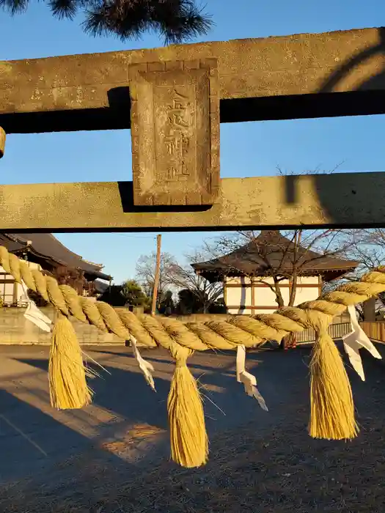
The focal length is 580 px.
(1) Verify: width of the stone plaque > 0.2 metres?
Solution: yes
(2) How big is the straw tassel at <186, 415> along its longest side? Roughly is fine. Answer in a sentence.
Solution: The maximum extent of the straw tassel at <186, 415> is roughly 0.5 metres.
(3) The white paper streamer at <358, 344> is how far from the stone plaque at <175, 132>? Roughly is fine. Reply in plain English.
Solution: Straight-line distance, the stone plaque at <175, 132> to the white paper streamer at <358, 344>: 1.3 metres.
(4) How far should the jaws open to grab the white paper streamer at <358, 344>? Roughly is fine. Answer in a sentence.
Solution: The real width of the white paper streamer at <358, 344> is roughly 0.1 metres.
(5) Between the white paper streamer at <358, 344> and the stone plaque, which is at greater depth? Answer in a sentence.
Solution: Checking the white paper streamer at <358, 344> against the stone plaque, the farther from the camera turns out to be the stone plaque.
